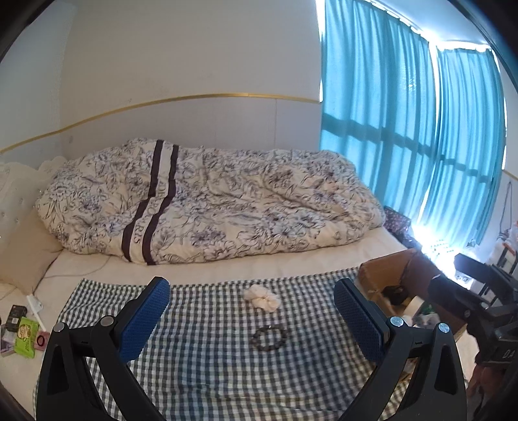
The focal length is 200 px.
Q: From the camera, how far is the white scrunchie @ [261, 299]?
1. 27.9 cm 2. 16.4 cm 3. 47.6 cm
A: 3
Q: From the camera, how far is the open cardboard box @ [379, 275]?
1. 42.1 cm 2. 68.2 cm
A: 1
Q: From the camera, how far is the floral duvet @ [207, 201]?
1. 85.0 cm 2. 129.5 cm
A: 1
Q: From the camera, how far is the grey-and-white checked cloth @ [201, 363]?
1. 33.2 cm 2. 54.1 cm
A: 1
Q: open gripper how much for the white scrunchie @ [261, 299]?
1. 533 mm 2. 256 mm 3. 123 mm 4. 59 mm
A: 4
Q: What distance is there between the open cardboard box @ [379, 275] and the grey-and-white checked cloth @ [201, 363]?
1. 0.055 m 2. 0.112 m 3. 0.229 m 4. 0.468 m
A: 4
